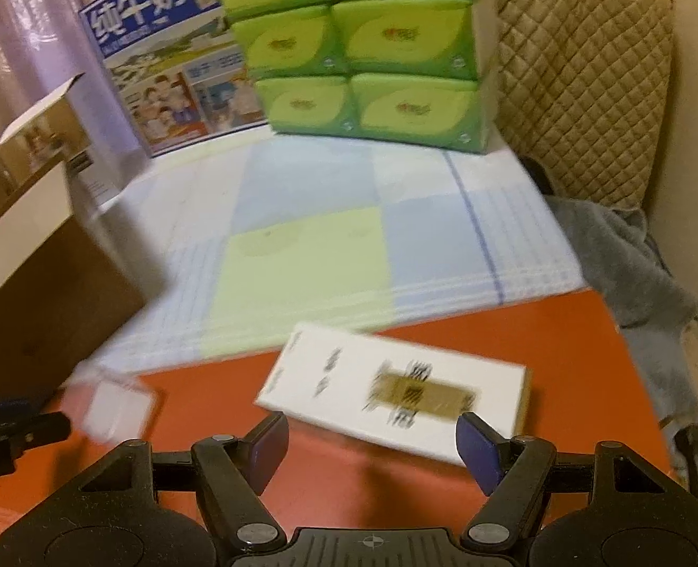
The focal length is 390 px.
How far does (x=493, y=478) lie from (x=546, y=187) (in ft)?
1.869

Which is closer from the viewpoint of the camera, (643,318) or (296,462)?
(296,462)

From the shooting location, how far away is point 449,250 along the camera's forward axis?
29.8 cm

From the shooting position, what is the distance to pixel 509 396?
182mm

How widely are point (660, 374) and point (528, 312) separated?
394 millimetres

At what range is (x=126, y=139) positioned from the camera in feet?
1.648

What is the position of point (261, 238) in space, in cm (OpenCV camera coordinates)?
(-8.0, -4.2, 35.6)

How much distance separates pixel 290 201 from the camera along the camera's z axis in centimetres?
38.1

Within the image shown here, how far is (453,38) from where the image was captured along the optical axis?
28.0 cm

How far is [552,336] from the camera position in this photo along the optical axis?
0.769 feet

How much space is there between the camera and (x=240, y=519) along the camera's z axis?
0.058 meters

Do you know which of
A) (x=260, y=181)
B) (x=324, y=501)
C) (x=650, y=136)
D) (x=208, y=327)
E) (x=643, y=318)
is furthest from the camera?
(x=650, y=136)

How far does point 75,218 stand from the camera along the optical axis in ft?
0.824

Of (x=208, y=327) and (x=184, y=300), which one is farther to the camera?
(x=184, y=300)

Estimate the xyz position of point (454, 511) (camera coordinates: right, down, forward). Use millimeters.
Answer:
(56, 122, 181)

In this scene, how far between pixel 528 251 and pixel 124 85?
54.6 centimetres

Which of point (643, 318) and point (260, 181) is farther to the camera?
point (643, 318)

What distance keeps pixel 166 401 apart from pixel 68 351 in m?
0.127

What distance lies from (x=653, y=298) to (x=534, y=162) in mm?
281

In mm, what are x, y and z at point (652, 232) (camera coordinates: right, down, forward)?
(662, -133, 679)

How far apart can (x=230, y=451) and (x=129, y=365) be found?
0.257m

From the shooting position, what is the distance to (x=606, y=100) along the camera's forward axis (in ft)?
1.622

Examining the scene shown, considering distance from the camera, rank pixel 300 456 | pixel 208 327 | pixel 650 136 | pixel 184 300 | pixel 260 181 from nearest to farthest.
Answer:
pixel 300 456, pixel 208 327, pixel 184 300, pixel 260 181, pixel 650 136
